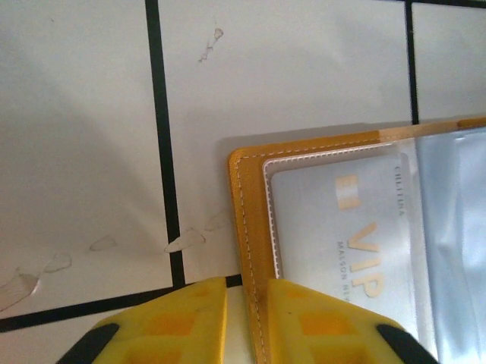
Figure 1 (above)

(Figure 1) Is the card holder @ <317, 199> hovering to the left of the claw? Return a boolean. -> False
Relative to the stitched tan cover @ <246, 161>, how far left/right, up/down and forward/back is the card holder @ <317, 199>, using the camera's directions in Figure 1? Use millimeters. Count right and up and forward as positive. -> [+24, -12, +5]
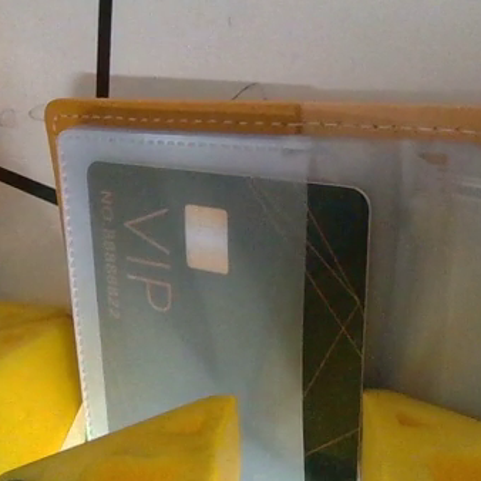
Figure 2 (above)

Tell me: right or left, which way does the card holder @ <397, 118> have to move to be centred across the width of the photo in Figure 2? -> left
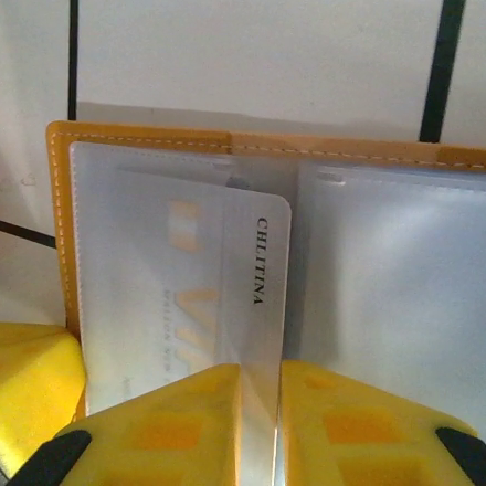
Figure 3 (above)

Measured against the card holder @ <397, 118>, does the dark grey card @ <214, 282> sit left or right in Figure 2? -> left
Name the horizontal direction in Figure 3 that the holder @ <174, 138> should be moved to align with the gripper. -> right
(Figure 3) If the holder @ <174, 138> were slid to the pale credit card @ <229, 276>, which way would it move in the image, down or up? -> down
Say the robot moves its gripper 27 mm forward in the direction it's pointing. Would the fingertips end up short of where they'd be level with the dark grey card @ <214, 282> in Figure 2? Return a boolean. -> False
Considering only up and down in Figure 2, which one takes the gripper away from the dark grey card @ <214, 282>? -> down
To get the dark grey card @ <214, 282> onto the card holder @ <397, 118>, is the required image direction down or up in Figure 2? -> up
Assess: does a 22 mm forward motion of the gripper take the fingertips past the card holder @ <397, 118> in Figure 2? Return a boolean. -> True
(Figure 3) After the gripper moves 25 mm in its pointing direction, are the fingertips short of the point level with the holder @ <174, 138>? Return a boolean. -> True
